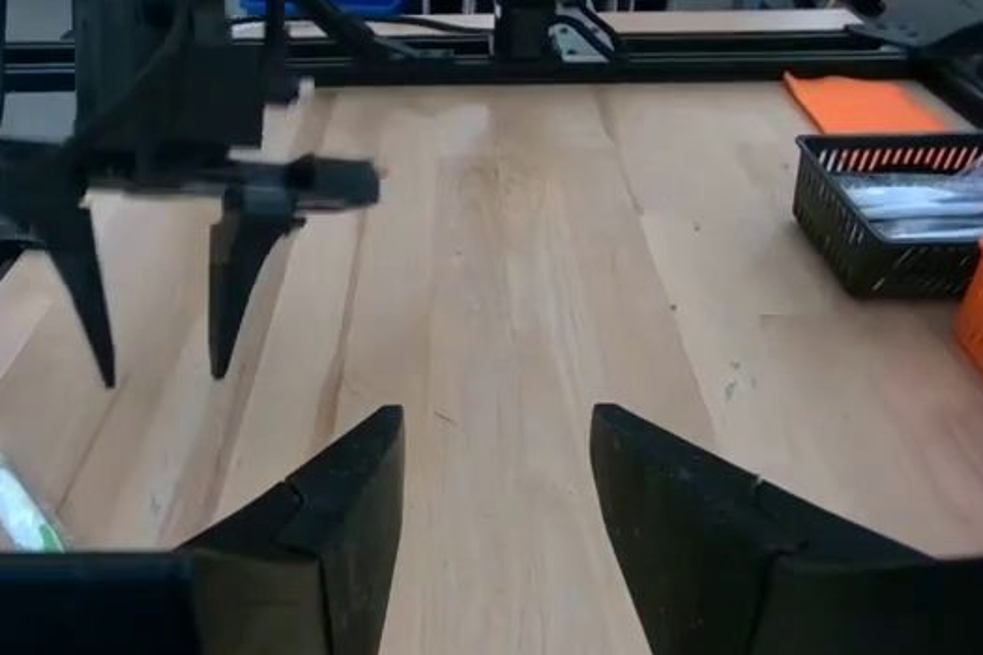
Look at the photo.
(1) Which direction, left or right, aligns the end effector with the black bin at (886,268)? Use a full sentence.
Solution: The side of the gripper that the black bin is on is the right.
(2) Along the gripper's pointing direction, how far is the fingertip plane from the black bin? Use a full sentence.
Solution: The gripper's remaining advance to be level with the black bin is 22.9 centimetres.
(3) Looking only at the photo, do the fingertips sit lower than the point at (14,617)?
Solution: No.
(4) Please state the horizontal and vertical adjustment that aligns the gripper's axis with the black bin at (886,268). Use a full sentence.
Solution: Aligning the claw with the black bin at (886,268) in the gripper's own frame takes 24.0 centimetres right and 3.3 centimetres down.
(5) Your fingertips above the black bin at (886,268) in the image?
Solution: No.
